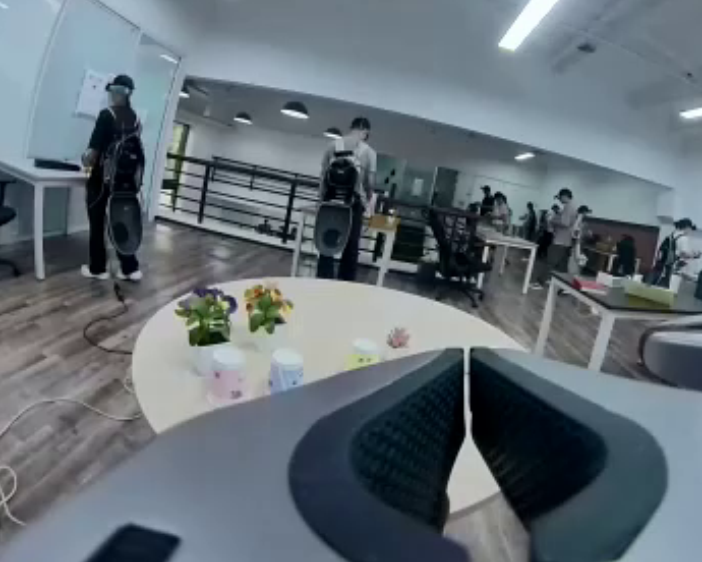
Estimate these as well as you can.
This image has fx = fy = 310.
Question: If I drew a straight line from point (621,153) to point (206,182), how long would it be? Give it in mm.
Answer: 6215 mm

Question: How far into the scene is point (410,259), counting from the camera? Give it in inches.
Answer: 169.1 in

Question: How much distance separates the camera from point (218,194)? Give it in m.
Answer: 4.435 m

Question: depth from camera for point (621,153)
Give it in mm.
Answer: 3080 mm

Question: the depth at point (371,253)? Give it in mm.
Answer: 4337 mm

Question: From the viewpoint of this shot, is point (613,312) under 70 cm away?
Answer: nope

